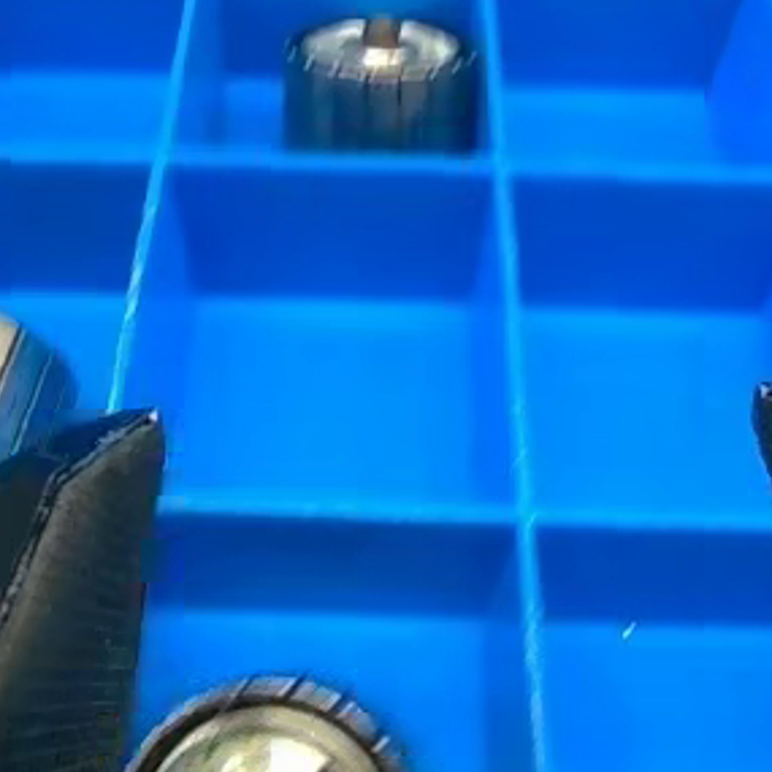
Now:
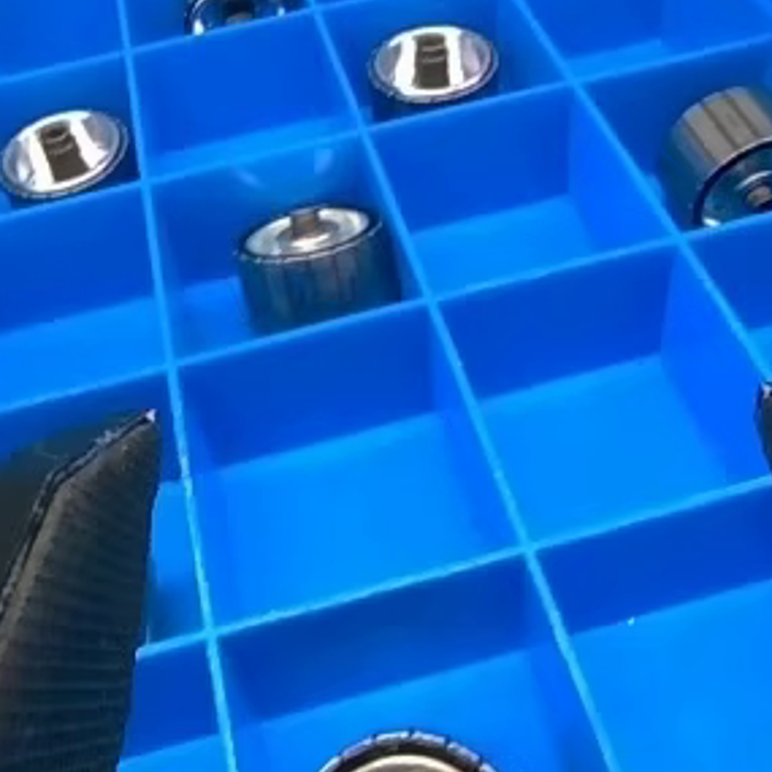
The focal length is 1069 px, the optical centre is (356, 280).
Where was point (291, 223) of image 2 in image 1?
[363, 31]
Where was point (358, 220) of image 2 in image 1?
[446, 49]
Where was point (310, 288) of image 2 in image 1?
[361, 114]
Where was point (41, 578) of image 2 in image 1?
on the gripper
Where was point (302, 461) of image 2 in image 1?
[294, 317]
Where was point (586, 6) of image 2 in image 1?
out of view
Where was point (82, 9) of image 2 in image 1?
out of view
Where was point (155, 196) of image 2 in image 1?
out of view
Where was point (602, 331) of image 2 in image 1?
[702, 268]
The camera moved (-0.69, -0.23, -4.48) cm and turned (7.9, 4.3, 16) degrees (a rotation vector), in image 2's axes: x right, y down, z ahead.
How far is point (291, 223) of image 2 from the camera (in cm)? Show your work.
Match in image 1: (363, 31)
Lens distortion: small
Corrected for the turn = (363, 31) rotated by (-7.9, -4.3, -16) degrees = (237, 199)
Parallax in x = 237 - 291 = -54 px
Pixels from centre = 237 - 356 = -119 px
Depth = (focal length · move right - pixels from centre · move ahead) / parallax = (1069 · (-0.69) - (-119) · (-4.48)) / (-54) = (-737.61 - 533.12) / (-54) = -1270.73 / (-54) = 23.5 cm
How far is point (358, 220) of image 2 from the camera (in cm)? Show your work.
Match in image 1: (446, 49)
Lens distortion: small
Corrected for the turn = (446, 49) rotated by (-7.9, -4.3, -16) degrees = (320, 194)
Parallax in x = 320 - 358 = -38 px
Pixels from centre = 320 - 356 = -36 px
Depth = (focal length · move right - pixels from centre · move ahead) / parallax = (1069 · (-0.69) - (-36) · (-4.48)) / (-38) = (-737.61 - 161.28) / (-38) = -898.89 / (-38) = 23.7 cm
